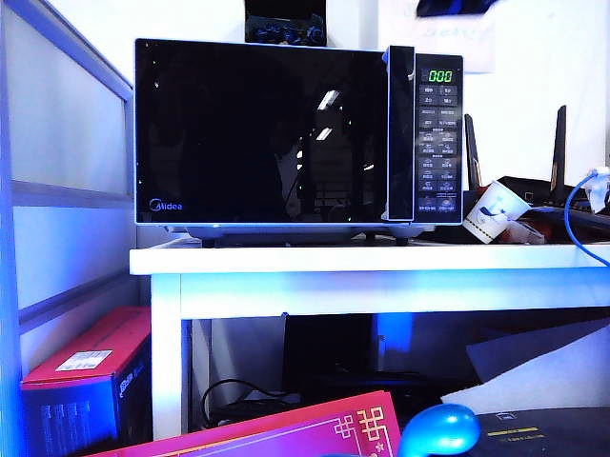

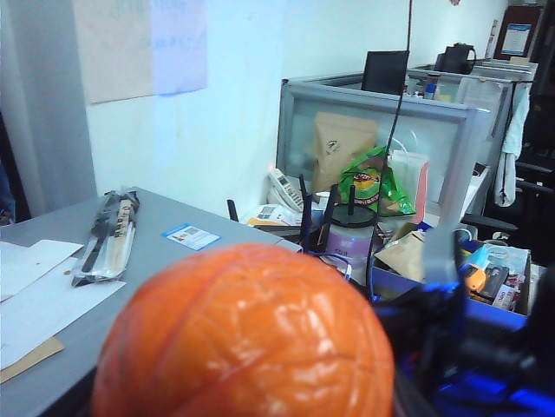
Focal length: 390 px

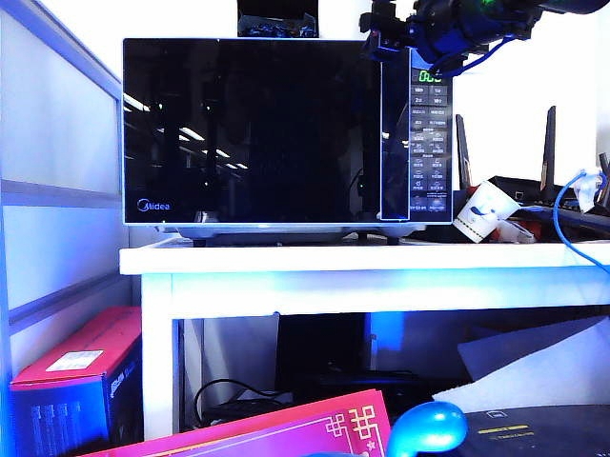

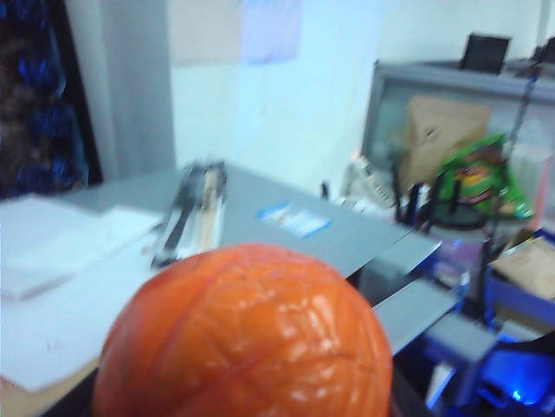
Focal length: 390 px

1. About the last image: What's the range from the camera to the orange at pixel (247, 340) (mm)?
~65 mm
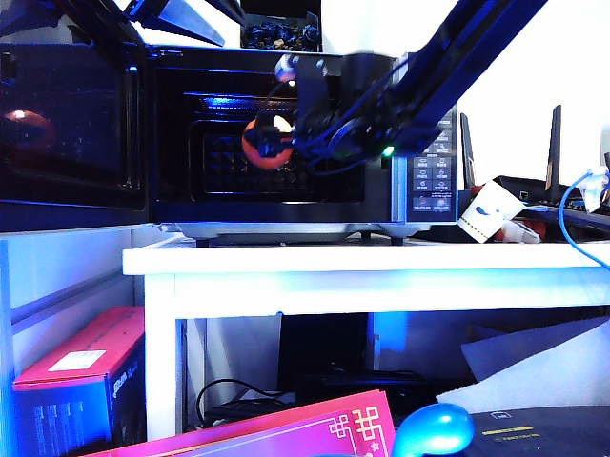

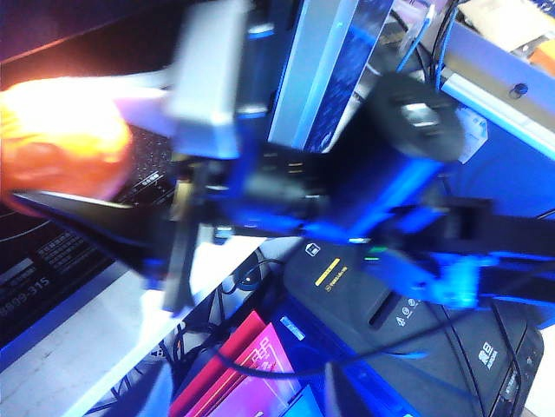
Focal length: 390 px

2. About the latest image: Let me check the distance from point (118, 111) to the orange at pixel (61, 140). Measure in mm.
~36 mm
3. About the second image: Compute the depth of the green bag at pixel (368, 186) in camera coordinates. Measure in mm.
~1050 mm
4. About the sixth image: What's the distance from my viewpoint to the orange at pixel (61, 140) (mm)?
~199 mm
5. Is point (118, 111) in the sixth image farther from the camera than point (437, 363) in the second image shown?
no
